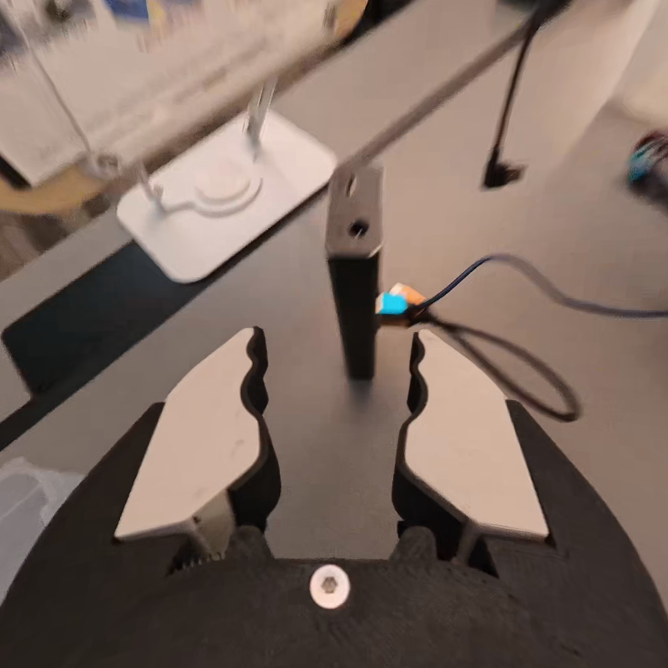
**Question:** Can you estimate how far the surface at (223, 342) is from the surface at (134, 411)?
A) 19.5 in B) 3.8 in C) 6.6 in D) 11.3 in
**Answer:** B) 3.8 in

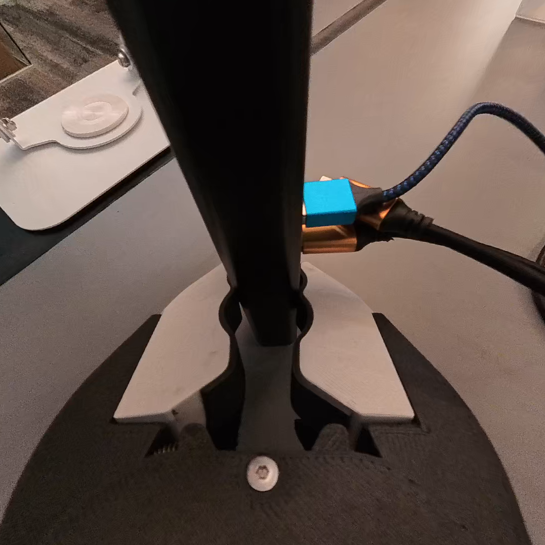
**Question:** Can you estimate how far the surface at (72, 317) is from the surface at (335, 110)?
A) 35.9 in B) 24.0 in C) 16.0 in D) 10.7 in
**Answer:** D) 10.7 in

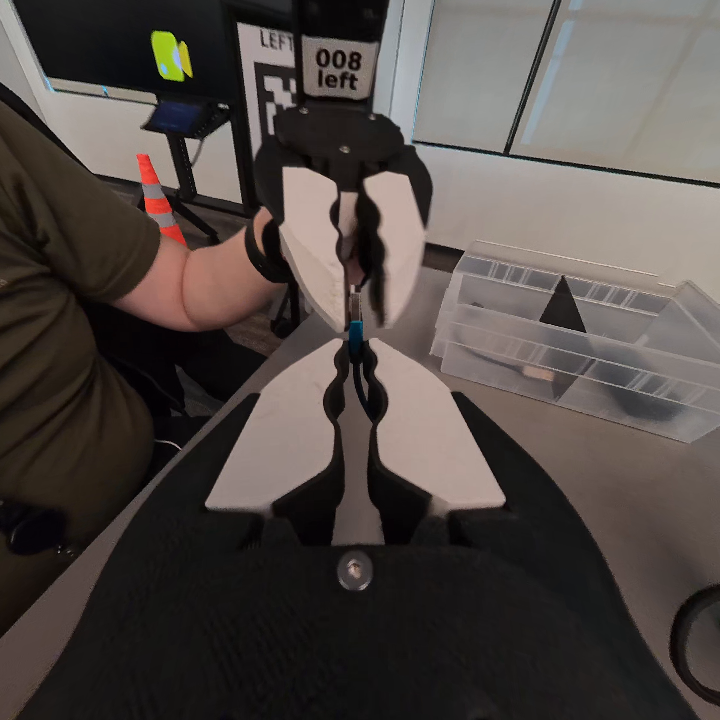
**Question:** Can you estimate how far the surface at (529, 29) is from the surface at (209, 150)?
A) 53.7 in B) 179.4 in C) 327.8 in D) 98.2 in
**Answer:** D) 98.2 in

